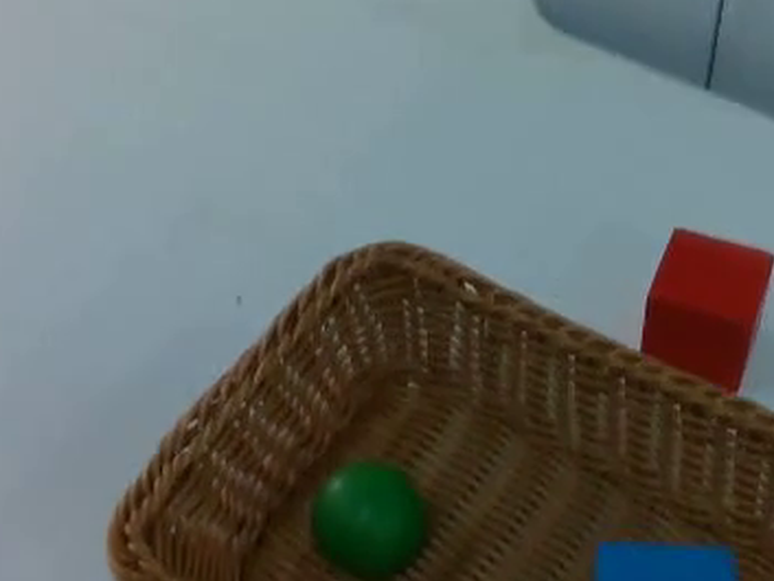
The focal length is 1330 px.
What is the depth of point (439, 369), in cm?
60.0
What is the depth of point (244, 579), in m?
0.538
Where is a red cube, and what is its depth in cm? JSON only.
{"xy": [709, 281], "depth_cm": 60.1}
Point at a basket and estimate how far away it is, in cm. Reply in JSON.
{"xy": [549, 443], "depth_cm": 58.5}
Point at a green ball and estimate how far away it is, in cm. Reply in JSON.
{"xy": [367, 509], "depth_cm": 52.1}
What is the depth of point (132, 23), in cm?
77.2
